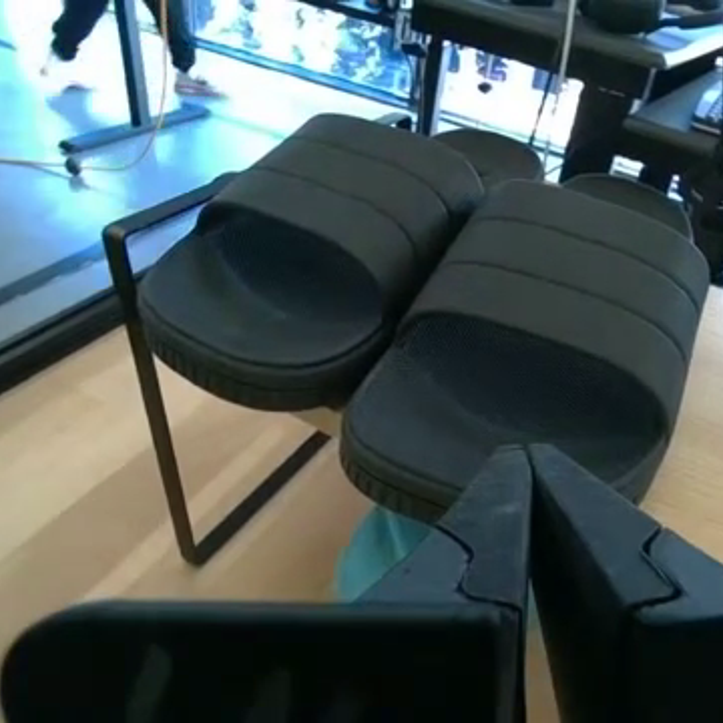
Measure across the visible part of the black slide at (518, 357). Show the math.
Physical span ≈ 9.1 cm
Endpoints: (398, 329), (681, 396)
Span in the image = √((681 - 398)² + (396 - 329)²) = 291 px
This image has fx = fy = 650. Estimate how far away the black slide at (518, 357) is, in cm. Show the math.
Depth = focal length · physical span / span in the image = 650 · 9.1 / 291 = 20.3 cm
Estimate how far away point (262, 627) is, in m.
0.035
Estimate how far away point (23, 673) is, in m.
0.035
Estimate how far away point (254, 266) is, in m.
0.231
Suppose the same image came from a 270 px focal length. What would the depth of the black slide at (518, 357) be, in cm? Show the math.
Depth = focal length · physical span / span in the image = 270 · 9.1 / 291 = 8.4 cm
